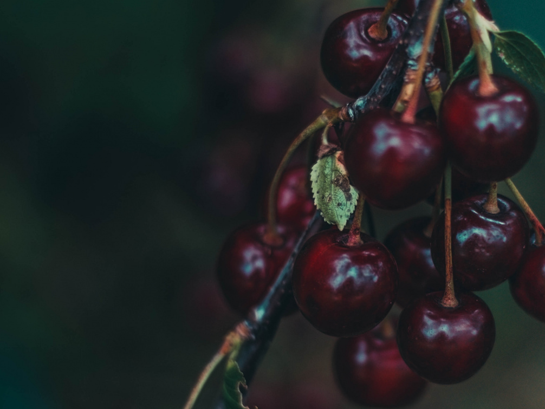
| deeper of the ripe cherry located at (344,283) and the thin green stem located at (284,163) | The thin green stem. |
| Euclidean distance the green leaf located at (333,190) to the cherry stem located at (449,241) | 1 inch. |
